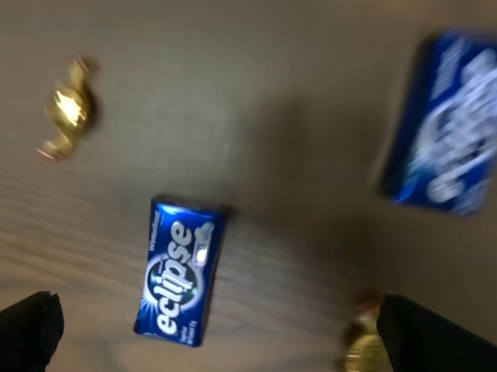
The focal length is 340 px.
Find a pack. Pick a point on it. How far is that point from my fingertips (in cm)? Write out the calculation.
Where the fingertips would meet: pixel (227, 292), depth: about 9.8 cm
Pack: pixel (179, 272), depth: about 22.1 cm
Forward = object depth - fingertip depth = 22.1 - 9.8 = 12.3 cm
Right of the fingertips: about -3.1 cm
Down from the fingertips: about 2.4 cm
Total distance = sqrt(forward^2 + right^2 + down^2) = sqrt(12.3^2 + (-3.1)^2 + 2.4^2) = 12.9 cm
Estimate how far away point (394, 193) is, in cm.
20.9
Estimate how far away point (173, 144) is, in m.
0.234
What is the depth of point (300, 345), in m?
0.233
